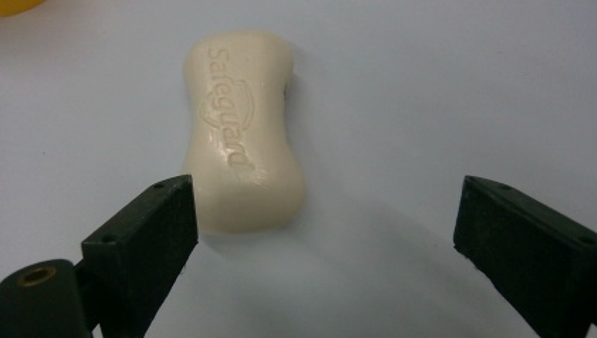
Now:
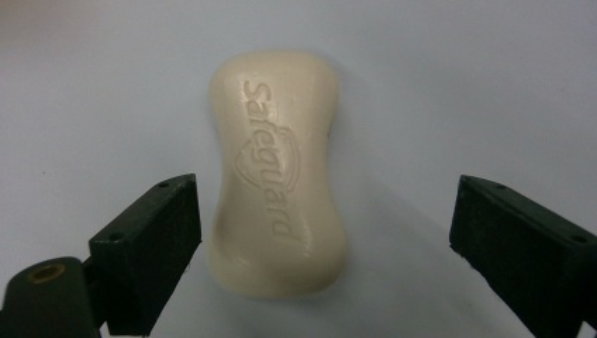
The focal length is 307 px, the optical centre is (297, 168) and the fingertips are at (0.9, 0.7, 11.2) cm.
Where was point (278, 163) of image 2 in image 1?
[235, 107]
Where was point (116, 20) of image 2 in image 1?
[110, 27]
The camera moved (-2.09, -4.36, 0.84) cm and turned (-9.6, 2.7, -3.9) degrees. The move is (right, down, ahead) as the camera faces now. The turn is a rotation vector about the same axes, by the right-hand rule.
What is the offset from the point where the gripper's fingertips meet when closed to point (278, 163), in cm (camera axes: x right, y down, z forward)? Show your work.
Same point in image 1: (235, 107)
Lens distortion: small
Without the rotation = (235, 107) rotated by (9.6, -2.7, 3.9) degrees = (223, 45)
Shift in y = 45 − 163 = -118 px
Pixels from centre = 45 − 168 = -123 px
Depth = (focal length × move down − pixels from centre × move ahead) / shift = (307 × (-4.36) − (-123) × 0.84) / (-118) = (-1338.52 − (-103.32)) / (-118) = -1235.2 / (-118) = 10.5 cm
Right of the camera = (x − centre x) × depth / focal length = (278 − 297) × 10.5 / 307 = -0.6 cm
Down from the camera = (y − centre y) × depth / focal length = (163 − 168) × 10.5 / 307 = -0.2 cm
Offset = (right, down, depth) − fingertips = (-0.6, -0.2, 10.5) − (0.9, 0.7, 11.2) = (-1.5, -0.9, -0.7) cm
Between the fingers? maybe
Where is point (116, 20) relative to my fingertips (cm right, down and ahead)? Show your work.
Same point in image 1: (110, 27)
Lens distortion: small
Without the rotation = (110, 27) rotated by (9.6, -2.7, 3.9) degrees = (82, -63)
Shift in y = -63 − 20 = -83 px
Pixels from centre = -63 − 168 = -231 px
Depth = (focal length × move down − pixels from centre × move ahead) / shift = (307 × (-4.36) − (-231) × 0.84) / (-83) = (-1338.52 − (-194.04)) / (-83) = -1144.48 / (-83) = 13.8 cm
Right of the camera = (x − centre x) × depth / focal length = (116 − 297) × 13.8 / 307 = -8.1 cm
Down from the camera = (y − centre y) × depth / focal length = (20 − 168) × 13.8 / 307 = -6.7 cm
Offset = (right, down, depth) − fingertips = (-8.1, -6.7, 13.8) − (0.9, 0.7, 11.2) = (-9.0, -7.4, 2.6) cm
Between the fingers? no
